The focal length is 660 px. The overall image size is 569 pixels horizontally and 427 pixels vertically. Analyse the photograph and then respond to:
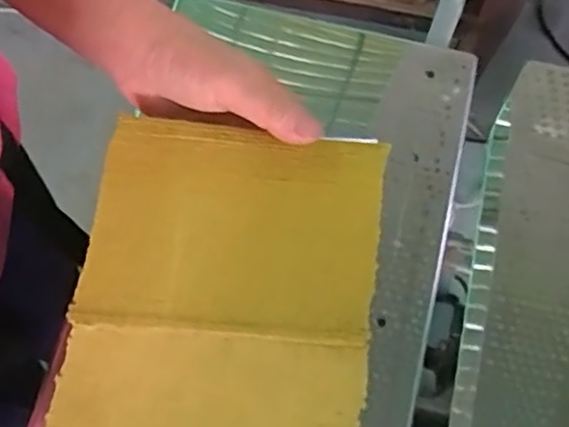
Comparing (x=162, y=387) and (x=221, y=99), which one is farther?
(x=221, y=99)

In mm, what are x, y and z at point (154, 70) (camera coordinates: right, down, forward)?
(-76, -83, 382)

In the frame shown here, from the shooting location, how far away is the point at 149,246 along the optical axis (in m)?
0.360

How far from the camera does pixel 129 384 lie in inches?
13.27

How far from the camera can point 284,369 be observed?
0.345m

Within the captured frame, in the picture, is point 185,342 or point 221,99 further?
point 221,99

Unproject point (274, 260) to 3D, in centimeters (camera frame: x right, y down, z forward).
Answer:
(-0.6, 2.6, 36.3)

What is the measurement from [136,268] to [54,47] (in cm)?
100.3

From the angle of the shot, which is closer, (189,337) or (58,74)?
(189,337)

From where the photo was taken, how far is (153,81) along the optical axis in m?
0.386

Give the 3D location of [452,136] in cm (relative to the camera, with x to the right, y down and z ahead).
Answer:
(24.0, -11.0, 97.5)

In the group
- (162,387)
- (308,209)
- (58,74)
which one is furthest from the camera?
(58,74)

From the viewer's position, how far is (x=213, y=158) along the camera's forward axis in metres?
0.378

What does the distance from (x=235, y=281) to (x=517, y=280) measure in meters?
0.870

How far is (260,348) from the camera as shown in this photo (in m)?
0.348

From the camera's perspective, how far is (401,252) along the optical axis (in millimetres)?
1070

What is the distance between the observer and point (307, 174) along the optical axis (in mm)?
379

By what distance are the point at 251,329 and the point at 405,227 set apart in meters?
0.747

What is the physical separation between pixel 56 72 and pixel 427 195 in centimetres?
73.1

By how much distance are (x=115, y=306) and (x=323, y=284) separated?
11.4cm

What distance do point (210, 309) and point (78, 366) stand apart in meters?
0.076

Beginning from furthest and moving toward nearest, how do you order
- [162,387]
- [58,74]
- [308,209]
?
[58,74]
[308,209]
[162,387]

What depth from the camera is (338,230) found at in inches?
14.55
